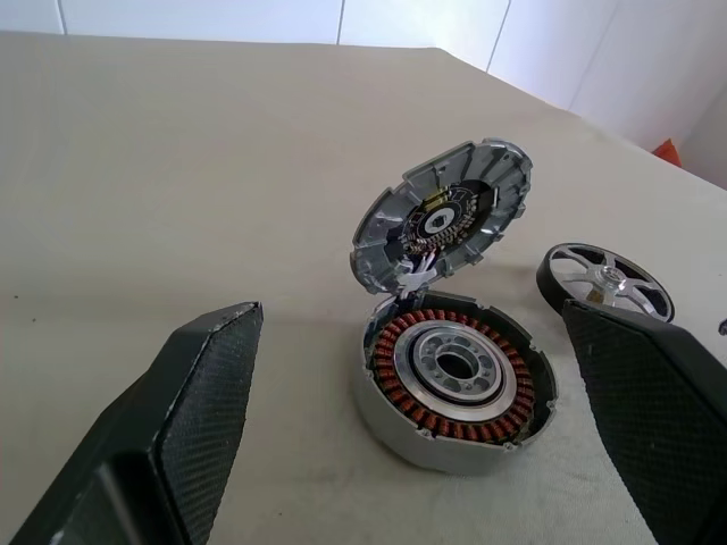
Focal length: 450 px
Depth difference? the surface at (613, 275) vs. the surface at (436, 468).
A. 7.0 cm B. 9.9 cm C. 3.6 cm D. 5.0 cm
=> B. 9.9 cm
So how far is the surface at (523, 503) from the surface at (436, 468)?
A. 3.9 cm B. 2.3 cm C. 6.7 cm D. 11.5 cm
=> A. 3.9 cm
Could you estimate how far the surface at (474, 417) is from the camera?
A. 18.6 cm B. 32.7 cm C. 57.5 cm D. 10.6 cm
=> A. 18.6 cm
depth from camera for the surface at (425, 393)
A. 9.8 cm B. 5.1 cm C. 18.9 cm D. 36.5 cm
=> C. 18.9 cm
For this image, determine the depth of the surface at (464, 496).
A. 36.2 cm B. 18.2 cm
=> B. 18.2 cm
